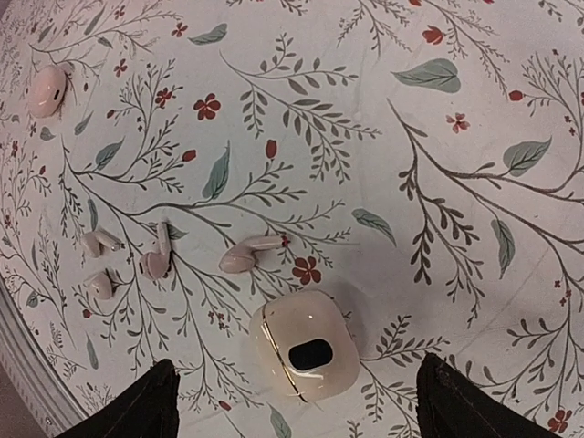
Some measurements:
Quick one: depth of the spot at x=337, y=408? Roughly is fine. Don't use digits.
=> Fourteen centimetres
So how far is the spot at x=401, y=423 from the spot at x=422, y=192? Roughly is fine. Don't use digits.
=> Twelve centimetres
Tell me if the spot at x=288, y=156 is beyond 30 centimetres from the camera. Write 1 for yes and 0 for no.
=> 0
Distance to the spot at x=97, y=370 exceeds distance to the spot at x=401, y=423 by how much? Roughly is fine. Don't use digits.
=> Six centimetres
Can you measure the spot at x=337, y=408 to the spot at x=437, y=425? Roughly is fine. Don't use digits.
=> Eight centimetres
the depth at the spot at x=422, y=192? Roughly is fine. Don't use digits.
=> Thirteen centimetres
